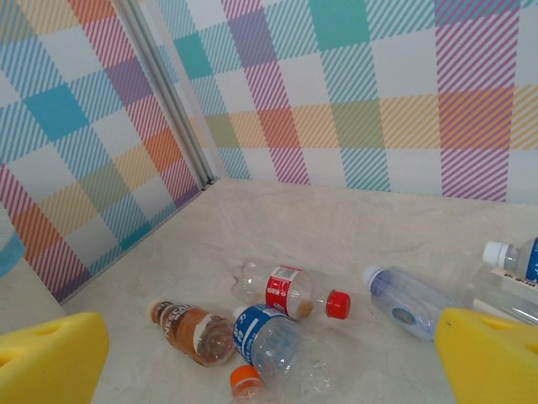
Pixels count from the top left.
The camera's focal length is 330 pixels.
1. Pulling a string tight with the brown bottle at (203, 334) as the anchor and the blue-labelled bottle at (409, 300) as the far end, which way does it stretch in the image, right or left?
right
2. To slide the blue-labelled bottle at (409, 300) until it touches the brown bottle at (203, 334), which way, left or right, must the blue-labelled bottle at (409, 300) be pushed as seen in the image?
left
